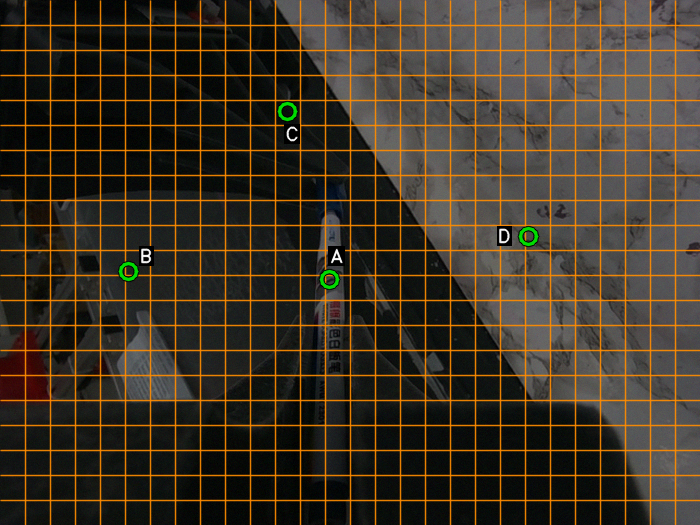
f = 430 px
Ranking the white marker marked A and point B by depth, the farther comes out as point B.
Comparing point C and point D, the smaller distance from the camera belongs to point C.
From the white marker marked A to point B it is 24 inches.
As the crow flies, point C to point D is 8 inches.
